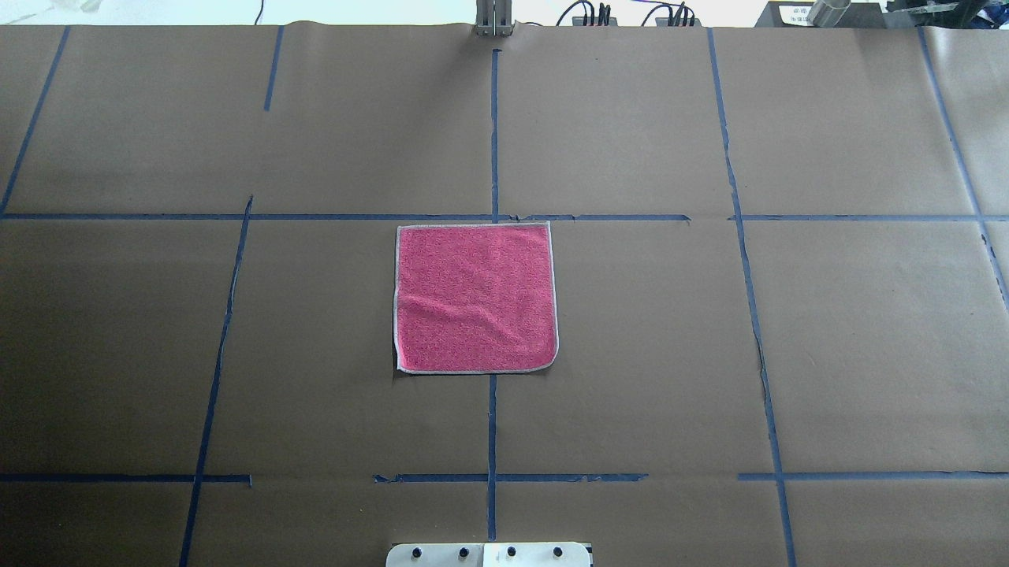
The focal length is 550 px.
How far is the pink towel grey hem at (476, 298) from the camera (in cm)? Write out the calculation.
Edge pixels: (474, 224), (477, 373)
Real span ≈ 24.0 cm
Apparent span = √((477 - 474)² + (373 - 224)²) = 149 px
Depth = focal length × real span / apparent span = 550 × 24.0 / 149 = 88.6 cm
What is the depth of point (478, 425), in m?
0.782
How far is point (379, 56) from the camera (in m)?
1.017
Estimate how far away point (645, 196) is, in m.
0.912
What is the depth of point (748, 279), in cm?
86.1
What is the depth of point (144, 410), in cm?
78.7
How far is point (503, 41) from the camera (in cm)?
102.0
